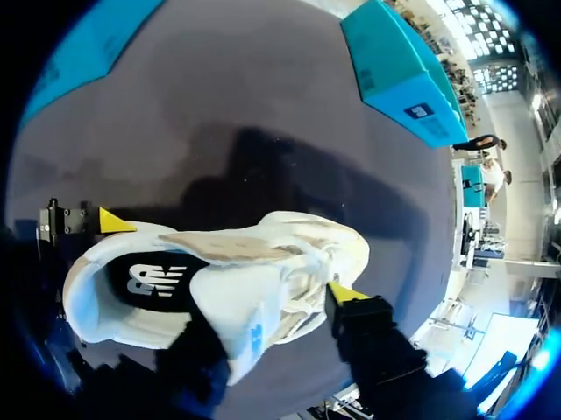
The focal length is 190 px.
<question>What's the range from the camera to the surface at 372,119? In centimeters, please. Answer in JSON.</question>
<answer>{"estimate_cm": 28.4}</answer>
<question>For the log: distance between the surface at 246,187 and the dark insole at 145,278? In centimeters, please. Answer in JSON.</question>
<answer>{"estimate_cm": 13.6}</answer>
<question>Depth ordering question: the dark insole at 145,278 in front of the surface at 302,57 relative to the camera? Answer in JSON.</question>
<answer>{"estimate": true}</answer>
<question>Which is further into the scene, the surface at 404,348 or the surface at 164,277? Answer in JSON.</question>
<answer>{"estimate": "surface at 164,277"}</answer>
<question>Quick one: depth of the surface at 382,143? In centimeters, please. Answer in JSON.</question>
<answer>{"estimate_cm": 29.6}</answer>
